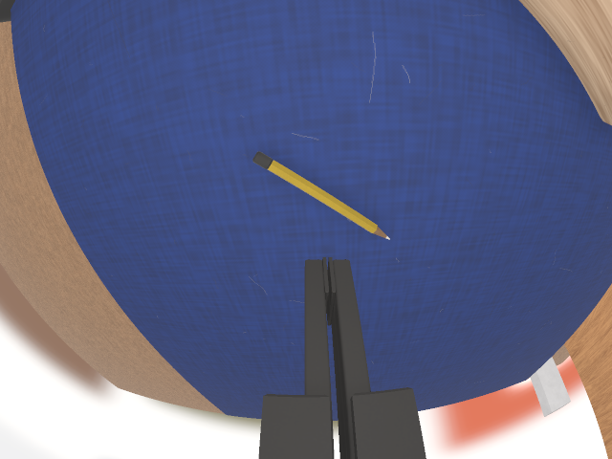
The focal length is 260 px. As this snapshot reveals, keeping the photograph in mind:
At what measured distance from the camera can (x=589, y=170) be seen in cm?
13.4

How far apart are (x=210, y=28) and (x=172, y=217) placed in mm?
133

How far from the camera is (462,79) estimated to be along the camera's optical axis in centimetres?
11.7

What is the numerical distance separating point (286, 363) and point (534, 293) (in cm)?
32.1

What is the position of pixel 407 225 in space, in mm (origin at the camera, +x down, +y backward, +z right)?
(-3, -177, 72)

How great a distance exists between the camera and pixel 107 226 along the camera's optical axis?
18.7cm

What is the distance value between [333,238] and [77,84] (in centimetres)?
22.3

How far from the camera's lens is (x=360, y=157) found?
5.93 inches

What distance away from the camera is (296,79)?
0.126 meters

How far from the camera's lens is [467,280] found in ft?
0.687

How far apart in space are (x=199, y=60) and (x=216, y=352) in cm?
31.1

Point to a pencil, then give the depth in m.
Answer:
(316,193), 0.158 m

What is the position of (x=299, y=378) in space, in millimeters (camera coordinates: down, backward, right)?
(208, -327, -9)

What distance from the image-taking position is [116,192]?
0.549ft

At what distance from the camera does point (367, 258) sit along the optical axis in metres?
0.196

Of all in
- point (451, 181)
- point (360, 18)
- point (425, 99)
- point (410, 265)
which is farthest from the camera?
point (410, 265)

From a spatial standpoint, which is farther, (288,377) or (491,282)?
(288,377)
